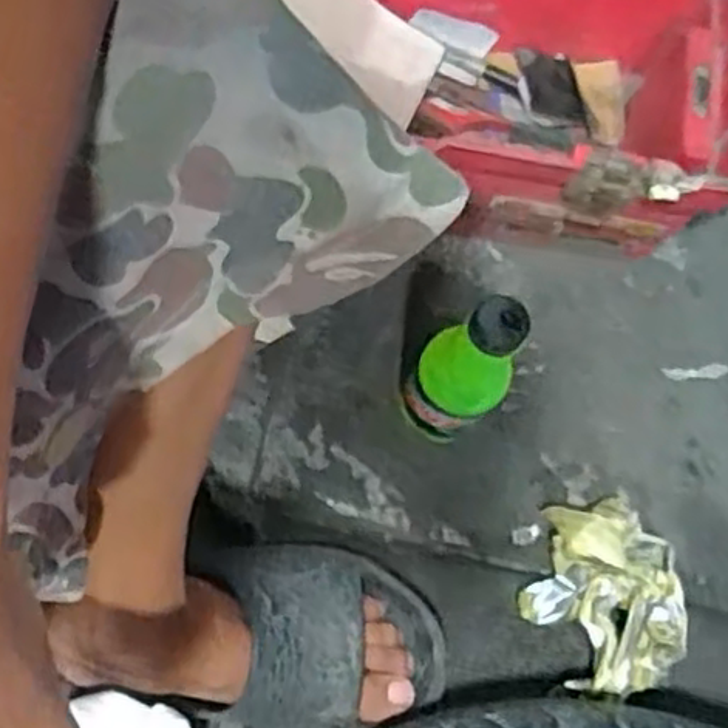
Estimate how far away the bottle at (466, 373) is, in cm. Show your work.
Endpoints: (406, 412), (530, 326)
Physical size ≈ 9.5 cm
Apparent size = √((530 - 406)² + (412 - 326)²) = 151 px
Focal length ≈ 960 px
Depth = focal length · physical size / apparent size = 960 · 9.5 / 151 = 60.4 cm
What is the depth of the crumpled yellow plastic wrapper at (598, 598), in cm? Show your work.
Endpoints: (609, 497), (609, 697)
Physical size ≈ 13.0 cm
Apparent size = 697 - 497 = 200 px
Depth = focal length · physical size / apparent size = 960 · 13.0 / 200 = 62.4 cm
